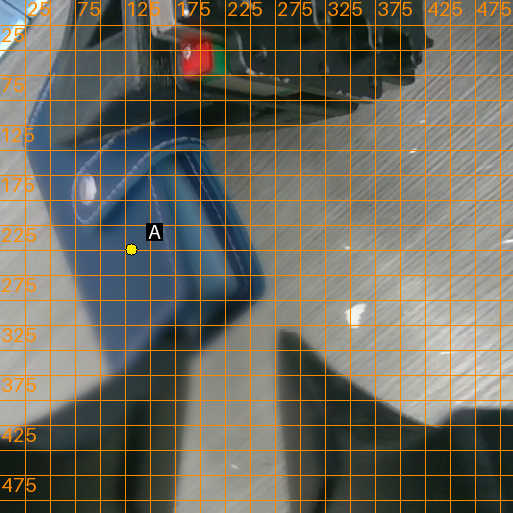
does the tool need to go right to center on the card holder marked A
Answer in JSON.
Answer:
{"result": false}
